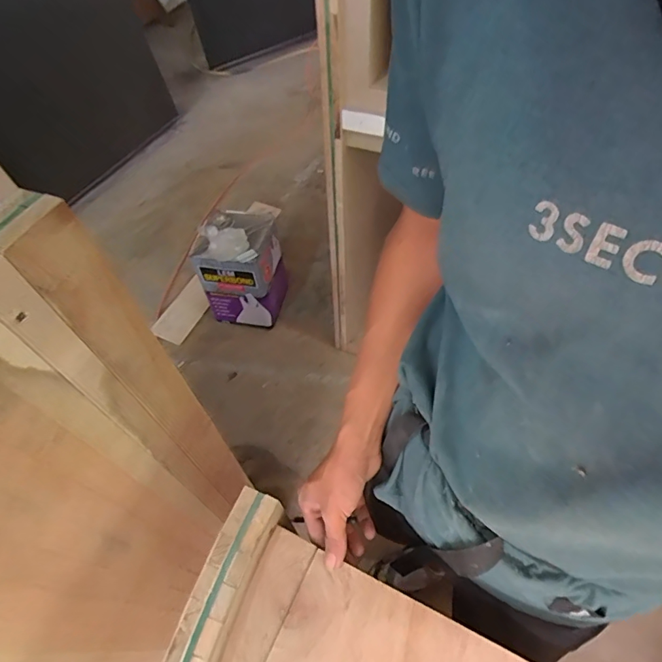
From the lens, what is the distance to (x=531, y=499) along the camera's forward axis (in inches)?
11.60

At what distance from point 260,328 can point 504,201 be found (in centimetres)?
170.7

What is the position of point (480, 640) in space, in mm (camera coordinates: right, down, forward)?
(145, 301, 433)

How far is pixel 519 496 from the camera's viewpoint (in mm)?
306

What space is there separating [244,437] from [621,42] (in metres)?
1.57

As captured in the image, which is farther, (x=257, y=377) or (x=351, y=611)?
(x=257, y=377)

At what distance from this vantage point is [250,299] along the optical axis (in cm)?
168.7

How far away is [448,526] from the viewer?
418 millimetres

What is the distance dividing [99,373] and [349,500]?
0.27 meters

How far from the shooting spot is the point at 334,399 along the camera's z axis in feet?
5.20

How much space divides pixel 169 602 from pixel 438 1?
864 millimetres

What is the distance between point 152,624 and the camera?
71.6 centimetres

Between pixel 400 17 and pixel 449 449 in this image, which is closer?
pixel 400 17

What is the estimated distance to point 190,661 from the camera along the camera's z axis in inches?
15.90

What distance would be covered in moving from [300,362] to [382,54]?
3.675 ft

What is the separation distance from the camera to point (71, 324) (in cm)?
35.8

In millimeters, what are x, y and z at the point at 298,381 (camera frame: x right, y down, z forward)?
(-123, 192, 1691)

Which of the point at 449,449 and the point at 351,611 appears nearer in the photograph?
the point at 449,449

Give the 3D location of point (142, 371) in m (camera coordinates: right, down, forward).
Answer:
(-0.198, 0.042, 0.469)

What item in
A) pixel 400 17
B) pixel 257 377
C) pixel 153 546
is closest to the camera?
pixel 400 17

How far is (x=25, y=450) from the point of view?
0.36m

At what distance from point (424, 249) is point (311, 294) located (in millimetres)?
1483

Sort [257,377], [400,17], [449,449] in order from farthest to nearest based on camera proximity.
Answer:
[257,377] → [449,449] → [400,17]
